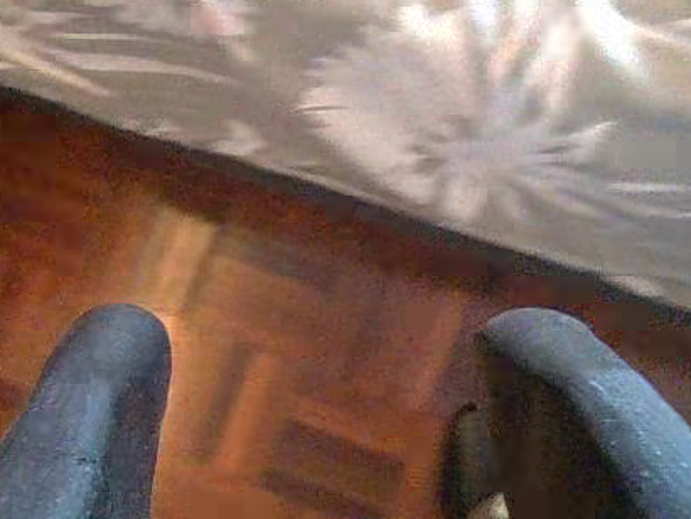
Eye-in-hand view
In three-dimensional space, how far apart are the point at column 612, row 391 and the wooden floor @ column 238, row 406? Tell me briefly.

My estimate is 61.3 centimetres.

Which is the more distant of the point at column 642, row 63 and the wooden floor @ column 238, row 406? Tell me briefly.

The wooden floor @ column 238, row 406.

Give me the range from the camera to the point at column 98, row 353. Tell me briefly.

About 8.0 centimetres from the camera.

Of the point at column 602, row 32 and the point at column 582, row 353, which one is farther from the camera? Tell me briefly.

The point at column 602, row 32 sits farther back.

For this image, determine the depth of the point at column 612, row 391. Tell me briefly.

Depth: 7.5 centimetres.

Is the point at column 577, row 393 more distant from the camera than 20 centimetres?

Nope

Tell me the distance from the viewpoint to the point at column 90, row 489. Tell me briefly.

Maybe 5.8 centimetres.

